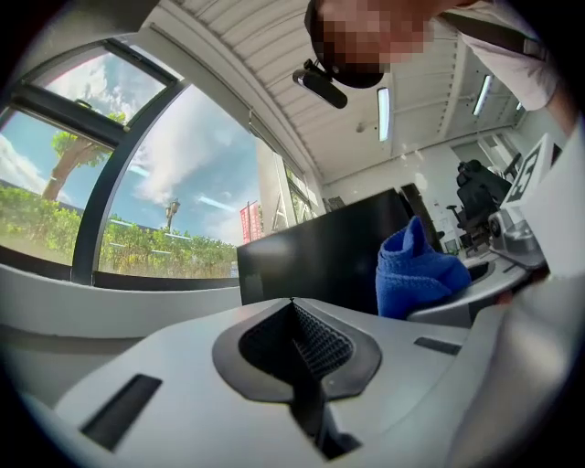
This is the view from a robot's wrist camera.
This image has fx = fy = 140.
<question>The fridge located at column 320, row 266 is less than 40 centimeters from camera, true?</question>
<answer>Yep</answer>
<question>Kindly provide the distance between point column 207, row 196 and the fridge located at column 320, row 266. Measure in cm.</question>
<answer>90.3 centimeters</answer>
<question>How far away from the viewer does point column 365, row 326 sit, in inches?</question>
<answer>2.4 inches</answer>
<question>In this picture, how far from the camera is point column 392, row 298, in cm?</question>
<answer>8.8 centimeters</answer>
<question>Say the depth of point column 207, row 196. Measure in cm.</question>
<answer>83.0 centimeters</answer>
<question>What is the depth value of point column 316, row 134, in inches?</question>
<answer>92.8 inches</answer>
